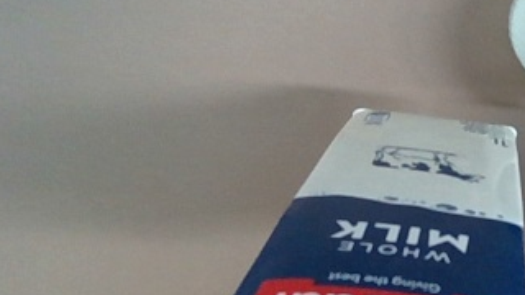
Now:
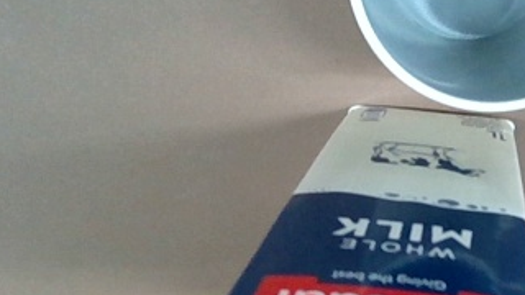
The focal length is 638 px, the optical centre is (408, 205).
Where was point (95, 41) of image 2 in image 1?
[303, 72]
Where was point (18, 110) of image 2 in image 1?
[237, 118]
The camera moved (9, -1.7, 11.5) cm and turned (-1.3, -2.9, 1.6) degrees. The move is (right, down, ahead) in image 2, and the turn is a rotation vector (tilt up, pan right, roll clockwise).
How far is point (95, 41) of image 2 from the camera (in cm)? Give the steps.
In image 1: (303, 72)
Lens distortion: small
With the camera's turn undone = (303, 72) rotated by (1.3, 2.9, -1.6) degrees = (332, 60)
Disparity in x = 332 - 95 = 237 px
Pixels from centre = 332 - 408 = -76 px
Depth = (focal length × move right - pixels from centre × move ahead) / disparity = (638 × 9 - (-76) × 11.5) / 237 = (5742 - (-874)) / 237 = 6616 / 237 = 27.9 cm
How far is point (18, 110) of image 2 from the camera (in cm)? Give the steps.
In image 1: (237, 118)
Lens distortion: small
With the camera's turn undone = (237, 118) rotated by (1.3, 2.9, -1.6) degrees = (268, 109)
Disparity in x = 268 - 18 = 250 px
Pixels from centre = 268 - 408 = -140 px
Depth = (focal length × move right - pixels from centre × move ahead) / disparity = (638 × 9 - (-140) × 11.5) / 250 = (5742 - (-1610)) / 250 = 7352 / 250 = 29.4 cm
